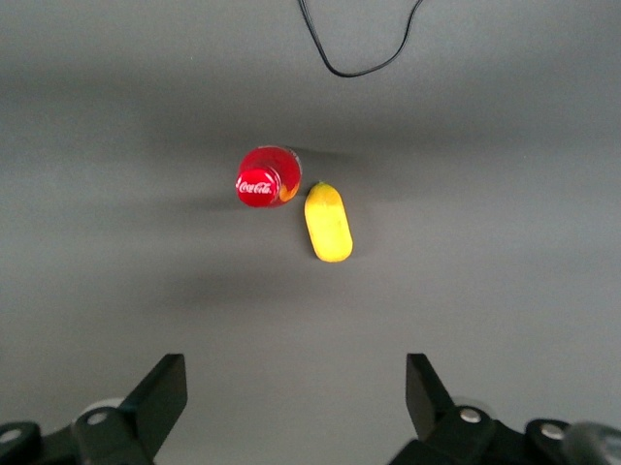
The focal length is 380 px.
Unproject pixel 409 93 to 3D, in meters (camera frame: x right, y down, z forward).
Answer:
(0.102, -0.150, 0.399)

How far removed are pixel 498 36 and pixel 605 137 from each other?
0.170 m

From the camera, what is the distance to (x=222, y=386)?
18.61 inches

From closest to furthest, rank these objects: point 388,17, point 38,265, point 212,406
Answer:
point 388,17
point 38,265
point 212,406

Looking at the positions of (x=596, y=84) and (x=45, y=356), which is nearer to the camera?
(x=596, y=84)

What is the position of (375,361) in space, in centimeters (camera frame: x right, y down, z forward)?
(7.6, 16.3, 47.2)

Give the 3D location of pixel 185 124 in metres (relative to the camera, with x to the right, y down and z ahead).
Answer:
(-0.138, -0.117, 0.399)

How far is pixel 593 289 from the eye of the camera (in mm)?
459

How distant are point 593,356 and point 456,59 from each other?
413mm

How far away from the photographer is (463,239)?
1.437 ft

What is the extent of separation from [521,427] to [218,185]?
0.508 meters

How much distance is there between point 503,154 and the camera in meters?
0.417

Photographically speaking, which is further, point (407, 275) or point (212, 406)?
point (212, 406)

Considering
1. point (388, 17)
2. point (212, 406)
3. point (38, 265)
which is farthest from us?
point (212, 406)

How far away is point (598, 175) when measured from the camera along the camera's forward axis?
426mm

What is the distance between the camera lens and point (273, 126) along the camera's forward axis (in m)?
0.402

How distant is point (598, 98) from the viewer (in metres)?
0.407

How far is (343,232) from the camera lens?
15.03 inches

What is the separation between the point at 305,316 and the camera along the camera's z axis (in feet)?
1.490

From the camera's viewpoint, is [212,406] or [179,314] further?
[212,406]

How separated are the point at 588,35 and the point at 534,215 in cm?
19.6

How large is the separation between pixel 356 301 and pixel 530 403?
28.1 cm

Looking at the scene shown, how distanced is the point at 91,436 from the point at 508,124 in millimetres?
451
